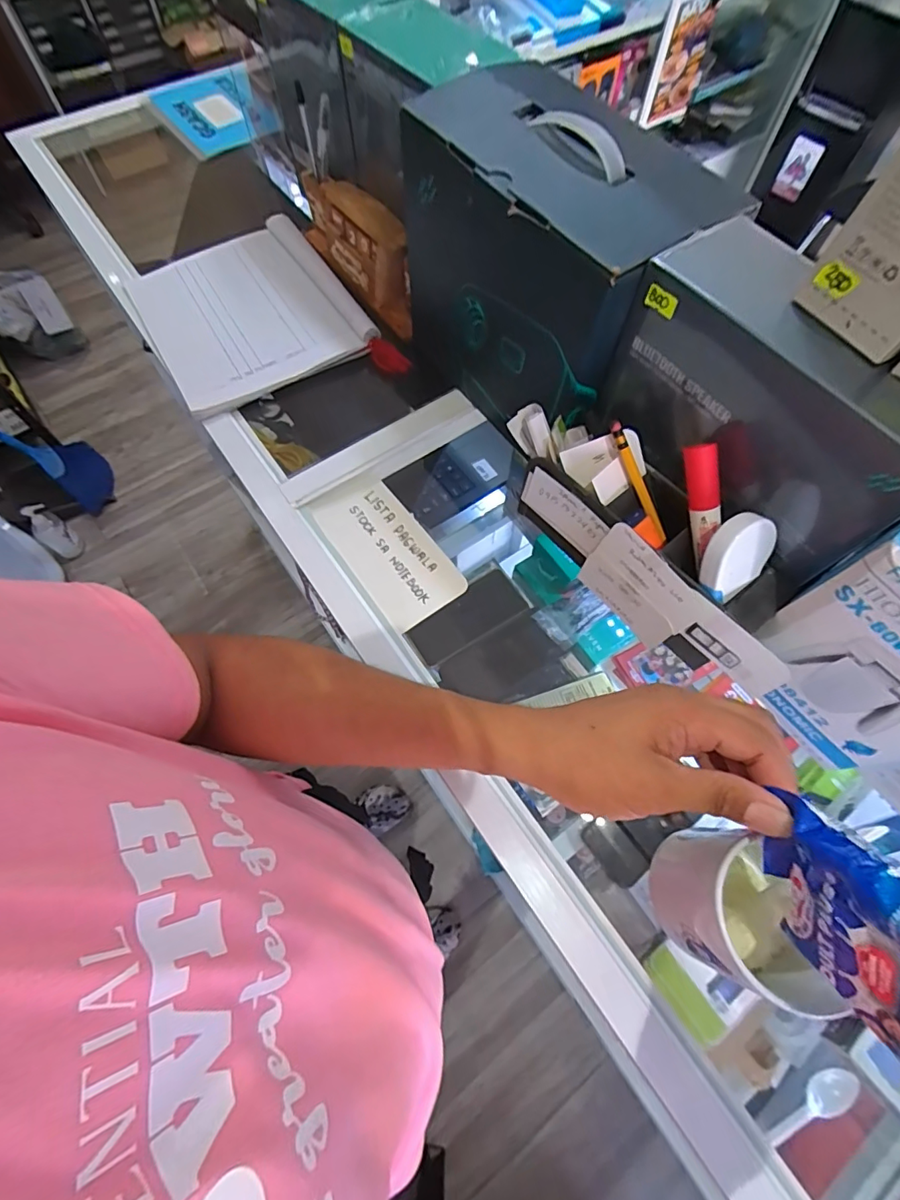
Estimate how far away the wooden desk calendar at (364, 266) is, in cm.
56.9
